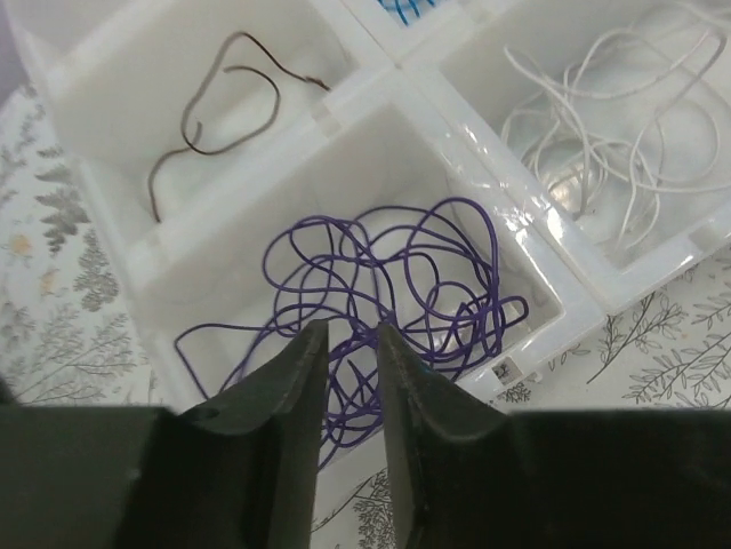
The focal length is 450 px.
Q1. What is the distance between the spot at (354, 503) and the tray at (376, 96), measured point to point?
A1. 18.9 cm

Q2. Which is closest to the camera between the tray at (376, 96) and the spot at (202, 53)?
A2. The tray at (376, 96)

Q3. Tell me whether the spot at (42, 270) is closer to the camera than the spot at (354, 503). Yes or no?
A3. No

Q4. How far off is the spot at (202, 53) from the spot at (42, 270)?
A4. 19.1 cm

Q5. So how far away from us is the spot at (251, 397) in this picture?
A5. 8.3 cm

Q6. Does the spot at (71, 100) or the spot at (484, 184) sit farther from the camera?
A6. The spot at (71, 100)

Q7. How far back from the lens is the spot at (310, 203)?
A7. 20.0 cm

